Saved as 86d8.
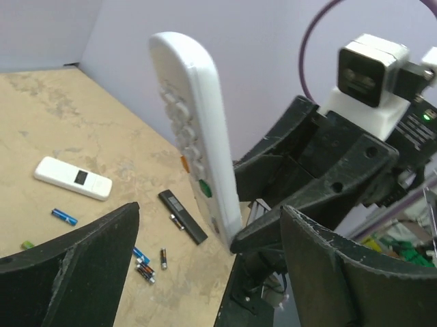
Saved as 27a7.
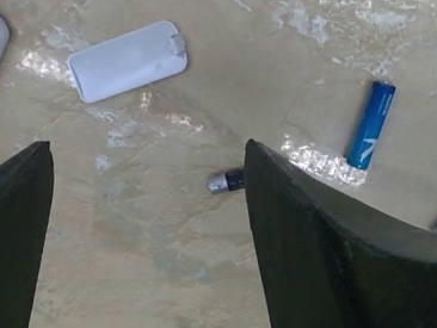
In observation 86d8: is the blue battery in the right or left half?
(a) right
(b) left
(b)
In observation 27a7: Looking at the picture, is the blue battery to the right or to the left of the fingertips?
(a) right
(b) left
(a)
